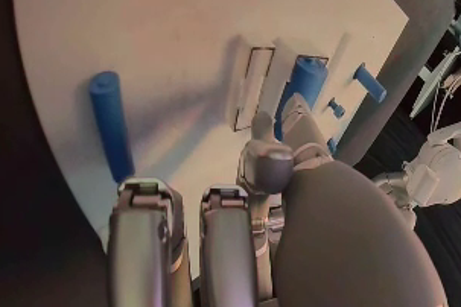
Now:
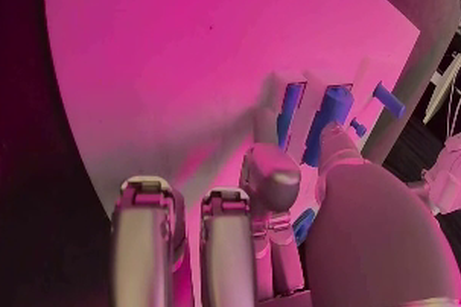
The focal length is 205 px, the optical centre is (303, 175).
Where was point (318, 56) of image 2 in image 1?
[291, 25]
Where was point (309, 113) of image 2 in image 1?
[279, 83]
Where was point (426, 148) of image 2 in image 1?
[409, 140]
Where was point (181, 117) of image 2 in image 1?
[137, 76]
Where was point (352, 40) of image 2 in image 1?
[331, 13]
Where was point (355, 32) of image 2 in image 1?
[334, 5]
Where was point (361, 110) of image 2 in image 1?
[340, 90]
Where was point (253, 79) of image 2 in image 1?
[216, 41]
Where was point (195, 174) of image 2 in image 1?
[154, 139]
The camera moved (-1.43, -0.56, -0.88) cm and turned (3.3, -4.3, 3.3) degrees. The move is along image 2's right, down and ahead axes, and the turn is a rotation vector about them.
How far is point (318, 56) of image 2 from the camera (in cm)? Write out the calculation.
Match in image 1: (291, 25)
Lens distortion: too large to triangulate
Depth by eye ≈ 14.5 cm
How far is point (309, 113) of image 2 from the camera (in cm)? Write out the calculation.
Match in image 1: (279, 83)
Lens distortion: too large to triangulate
Depth by eye ≈ 15.2 cm
